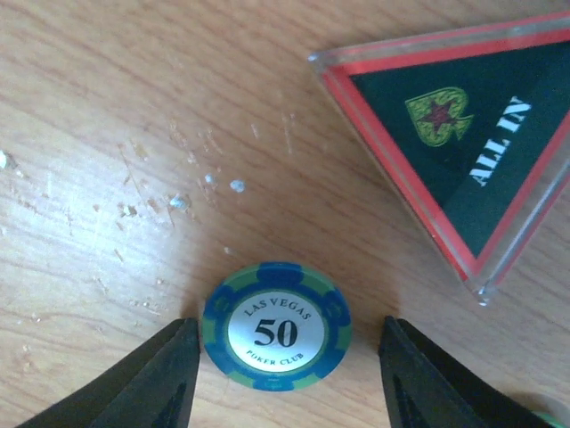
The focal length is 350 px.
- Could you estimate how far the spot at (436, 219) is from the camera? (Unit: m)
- 0.080 meters
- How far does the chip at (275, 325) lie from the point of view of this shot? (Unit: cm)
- 9.1 centimeters
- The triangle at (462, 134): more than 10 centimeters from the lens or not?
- No
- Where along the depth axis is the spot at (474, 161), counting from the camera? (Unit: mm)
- 75 millimeters
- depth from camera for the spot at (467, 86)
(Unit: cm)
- 7.1 centimeters
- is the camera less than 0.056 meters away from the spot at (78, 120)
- No
